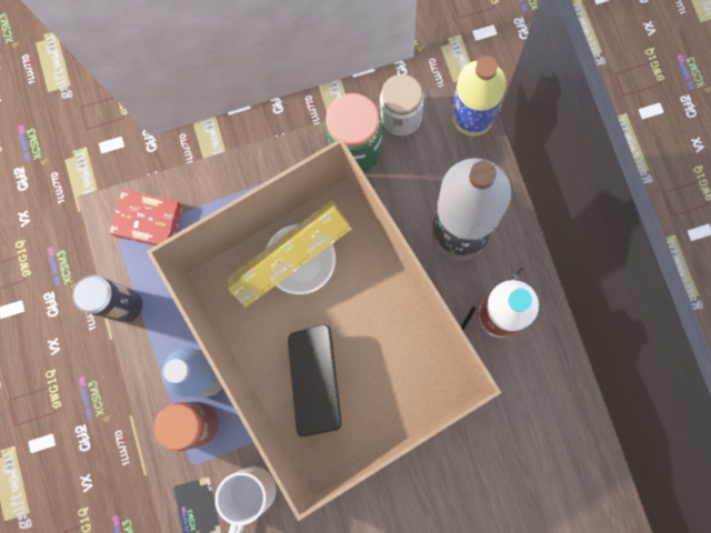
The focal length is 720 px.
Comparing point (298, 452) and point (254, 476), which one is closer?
point (254, 476)

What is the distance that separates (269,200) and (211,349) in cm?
22.5

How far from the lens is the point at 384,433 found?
1078mm

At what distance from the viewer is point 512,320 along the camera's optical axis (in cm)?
95.3

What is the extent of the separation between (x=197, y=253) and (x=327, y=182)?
0.724ft

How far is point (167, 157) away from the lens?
6.097 ft

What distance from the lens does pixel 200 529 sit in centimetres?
107.2

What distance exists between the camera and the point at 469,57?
1862 mm

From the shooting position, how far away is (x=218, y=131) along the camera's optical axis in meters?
1.863

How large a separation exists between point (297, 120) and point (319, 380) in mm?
978

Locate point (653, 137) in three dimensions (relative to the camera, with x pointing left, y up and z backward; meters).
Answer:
(-0.755, 0.328, -1.797)

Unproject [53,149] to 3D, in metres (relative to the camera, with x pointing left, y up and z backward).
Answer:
(0.763, 0.297, -1.878)

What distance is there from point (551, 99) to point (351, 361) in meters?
0.502

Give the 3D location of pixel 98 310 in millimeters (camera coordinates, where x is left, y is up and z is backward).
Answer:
(348, -60, -1003)

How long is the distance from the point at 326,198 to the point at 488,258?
27.2 cm

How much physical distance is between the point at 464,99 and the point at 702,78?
3.598 feet

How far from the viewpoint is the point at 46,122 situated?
74.50 inches

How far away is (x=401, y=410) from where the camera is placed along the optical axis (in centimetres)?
108.2

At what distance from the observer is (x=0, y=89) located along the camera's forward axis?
1915mm
